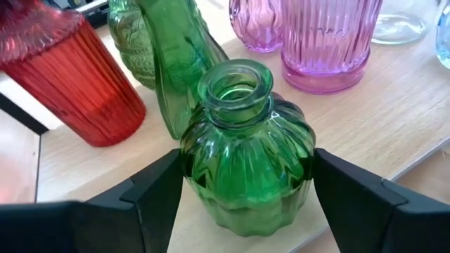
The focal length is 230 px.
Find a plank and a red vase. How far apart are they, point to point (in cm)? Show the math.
Plank: at (394, 120), depth: about 15.0 cm
Red vase: at (70, 77), depth: about 14.4 cm
Difference across the image: about 21.2 cm
Depth difference = 15.0 - 14.4 = 0.6 cm
Distance = sqrt(difference across the image^2 + depth difference^2) = sqrt(21.2^2 + 0.6^2) = 21.2 cm
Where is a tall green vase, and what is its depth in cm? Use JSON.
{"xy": [176, 63], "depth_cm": 12.5}
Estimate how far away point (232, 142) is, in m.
0.094
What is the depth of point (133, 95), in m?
0.191
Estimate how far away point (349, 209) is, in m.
0.078
